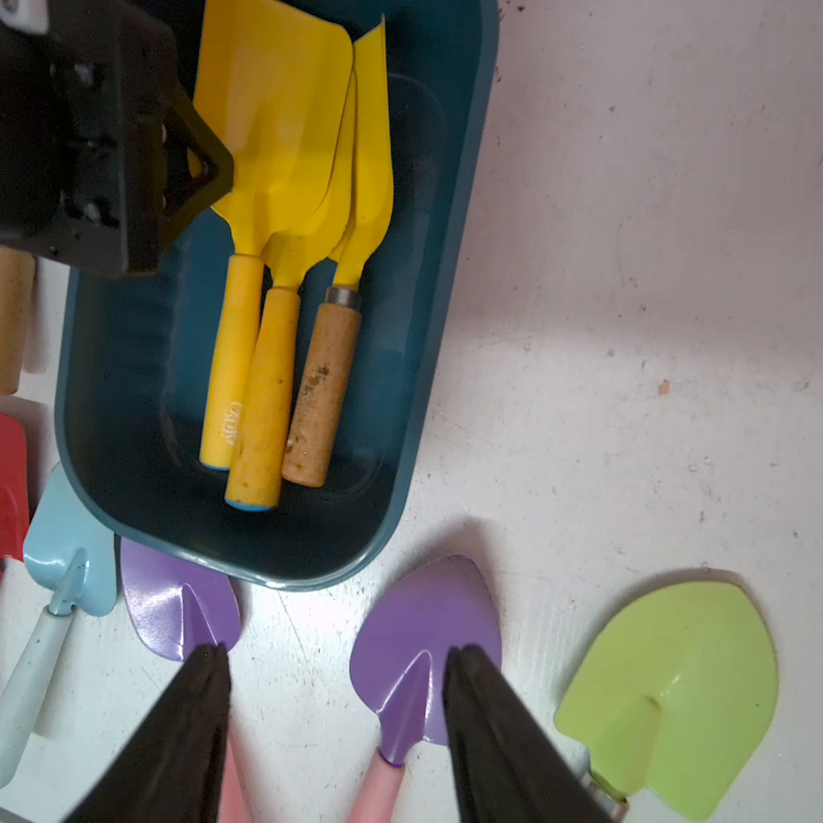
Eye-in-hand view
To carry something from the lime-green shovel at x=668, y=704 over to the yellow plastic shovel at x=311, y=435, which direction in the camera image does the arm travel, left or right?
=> Left
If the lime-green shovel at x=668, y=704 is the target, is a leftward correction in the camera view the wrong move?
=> Yes
